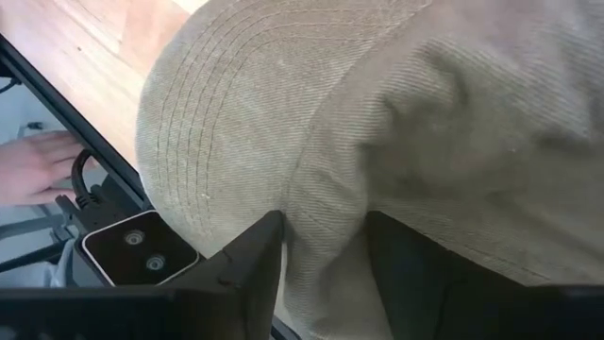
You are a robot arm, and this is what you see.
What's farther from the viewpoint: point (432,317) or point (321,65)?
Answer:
point (321,65)
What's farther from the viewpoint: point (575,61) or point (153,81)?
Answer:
point (153,81)
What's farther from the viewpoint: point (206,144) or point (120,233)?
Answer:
point (120,233)
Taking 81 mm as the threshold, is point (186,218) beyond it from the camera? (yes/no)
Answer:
yes
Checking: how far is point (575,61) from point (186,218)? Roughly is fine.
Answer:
141 mm
